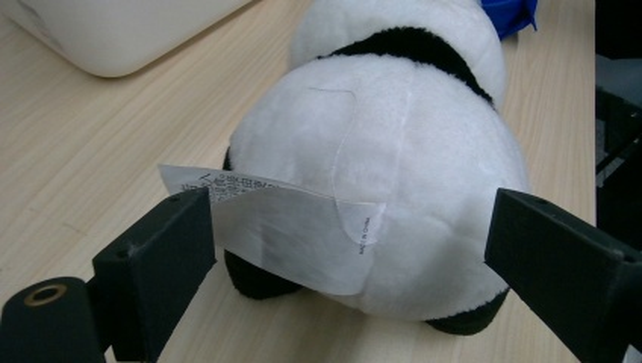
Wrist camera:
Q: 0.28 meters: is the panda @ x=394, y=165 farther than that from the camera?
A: Nope.
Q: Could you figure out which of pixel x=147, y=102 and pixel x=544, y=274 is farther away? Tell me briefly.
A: Of pixel x=147, y=102 and pixel x=544, y=274, the more remote from the camera is pixel x=147, y=102.
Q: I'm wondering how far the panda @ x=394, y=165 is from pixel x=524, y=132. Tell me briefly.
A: A straight line from pixel x=524, y=132 to the panda @ x=394, y=165 would be 0.230 meters long.
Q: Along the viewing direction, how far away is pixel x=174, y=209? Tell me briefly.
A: The distance between the lens and pixel x=174, y=209 is 0.078 meters.
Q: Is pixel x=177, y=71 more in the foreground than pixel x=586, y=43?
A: Yep.
